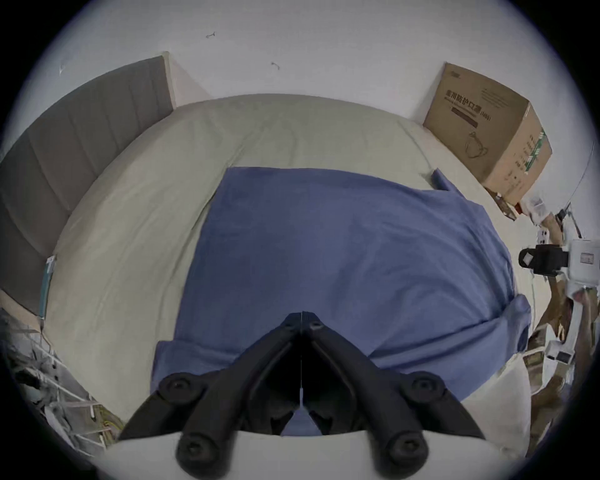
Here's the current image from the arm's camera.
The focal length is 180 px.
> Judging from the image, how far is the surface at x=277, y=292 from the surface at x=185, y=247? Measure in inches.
5.3 inches
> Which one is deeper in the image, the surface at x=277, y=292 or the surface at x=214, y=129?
The surface at x=214, y=129
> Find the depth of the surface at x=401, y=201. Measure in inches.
10.4 inches
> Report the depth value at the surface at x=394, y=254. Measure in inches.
8.5 inches
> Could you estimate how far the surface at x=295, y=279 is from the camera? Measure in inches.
7.3 inches
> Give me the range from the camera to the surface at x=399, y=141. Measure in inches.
18.7 inches
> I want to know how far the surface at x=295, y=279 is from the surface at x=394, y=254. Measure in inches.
5.4 inches
